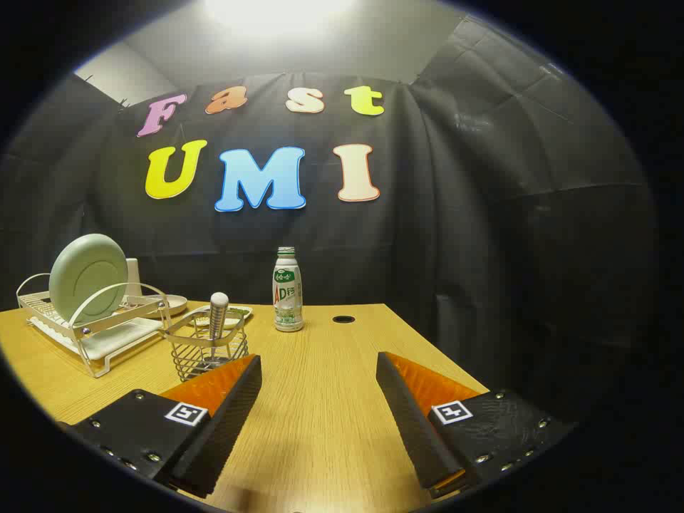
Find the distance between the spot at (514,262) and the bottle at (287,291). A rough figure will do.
0.60 m.

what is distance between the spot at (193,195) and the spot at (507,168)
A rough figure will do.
1.11 m.

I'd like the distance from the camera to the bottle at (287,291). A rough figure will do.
0.45 m.

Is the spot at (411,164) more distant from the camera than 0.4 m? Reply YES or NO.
YES.

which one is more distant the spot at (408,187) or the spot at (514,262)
The spot at (408,187).

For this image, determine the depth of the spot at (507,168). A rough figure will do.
0.51 m.

